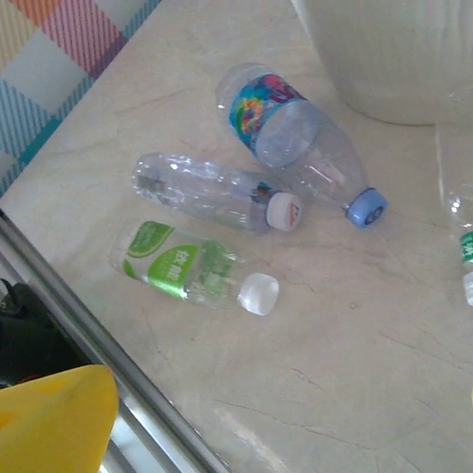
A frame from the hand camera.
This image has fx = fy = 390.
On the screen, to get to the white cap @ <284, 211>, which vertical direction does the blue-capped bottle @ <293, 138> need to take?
Down

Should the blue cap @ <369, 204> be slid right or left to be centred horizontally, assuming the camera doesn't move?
Left

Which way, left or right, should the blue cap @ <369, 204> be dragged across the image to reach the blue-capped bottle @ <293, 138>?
Left

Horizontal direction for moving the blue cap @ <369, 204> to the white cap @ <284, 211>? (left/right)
Left

